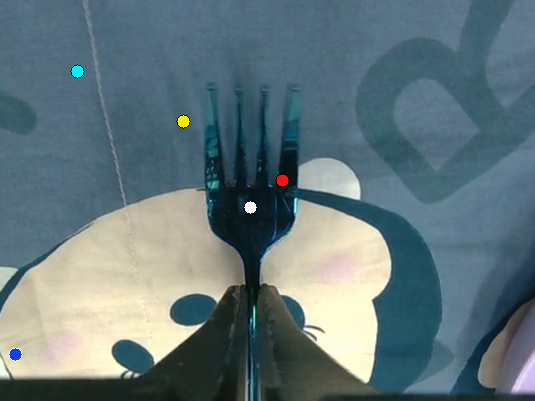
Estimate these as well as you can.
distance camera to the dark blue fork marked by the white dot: 12.9 centimetres
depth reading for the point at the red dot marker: 12.8 centimetres
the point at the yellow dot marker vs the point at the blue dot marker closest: the point at the yellow dot marker
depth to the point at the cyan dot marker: 11.2 centimetres
